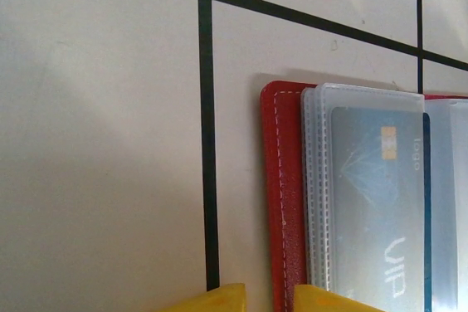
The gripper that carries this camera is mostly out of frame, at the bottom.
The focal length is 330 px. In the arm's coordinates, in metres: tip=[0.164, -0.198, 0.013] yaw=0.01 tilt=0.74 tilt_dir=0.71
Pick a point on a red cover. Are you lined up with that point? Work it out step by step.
Red cover: at (280, 95)
Spot straight below the gripper: (267, 298)
Gap right in the image ≈ 0.003 m
Gap up in the image ≈ 0.058 m
Image right, in the arm's axes = (cos(yaw), sin(yaw)) = (cos(0.01), sin(0.01)) = (1.000, 0.010)
Image up, in the arm's axes = (-sin(yaw), cos(yaw)) = (-0.010, 1.000)
Move = gap right × image right + gap up × image up = 0.003 × (1.000, 0.010) + 0.058 × (-0.010, 1.000) = (0.002, 0.058) m
New position = tip + move = (0.164, -0.198) + (0.002, 0.058) = (0.166, -0.140) m
Length of the move = √(0.002² + 0.058²) = 0.058 m
Lined up (within 0.02 m)? 0.058 ≥ 0.02, so no
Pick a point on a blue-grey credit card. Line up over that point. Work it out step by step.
Blue-grey credit card: at (377, 147)
Spot straight below the gripper: (267, 298)
Gap right in the image ≈ 0.034 m
Gap up in the image ≈ 0.045 m
Image right, in the arm's axes = (cos(yaw), sin(yaw)) = (cos(0.01), sin(0.01)) = (1.000, 0.010)
Image up, in the arm's axes = (-sin(yaw), cos(yaw)) = (-0.010, 1.000)
Move = gap right × image right + gap up × image up = 0.034 × (1.000, 0.010) + 0.045 × (-0.010, 1.000) = (0.034, 0.045) m
New position = tip + move = (0.164, -0.198) + (0.034, 0.045) = (0.198, -0.153) m
Length of the move = √(0.034² + 0.045²) = 0.056 m
Already lined up (within 0.02 m)? 0.056 ≥ 0.02, so no
